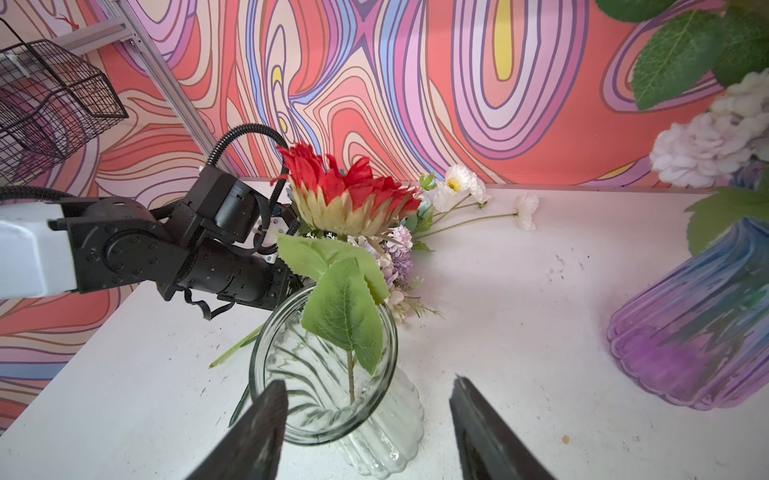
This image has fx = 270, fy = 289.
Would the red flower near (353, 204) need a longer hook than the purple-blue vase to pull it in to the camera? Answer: no
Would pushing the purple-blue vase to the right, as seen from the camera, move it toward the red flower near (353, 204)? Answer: no
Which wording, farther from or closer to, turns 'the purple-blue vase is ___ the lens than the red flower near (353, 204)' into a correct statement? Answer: farther from
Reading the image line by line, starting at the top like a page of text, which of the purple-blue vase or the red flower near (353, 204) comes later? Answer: the purple-blue vase
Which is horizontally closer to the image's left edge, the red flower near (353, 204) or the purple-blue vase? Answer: the red flower
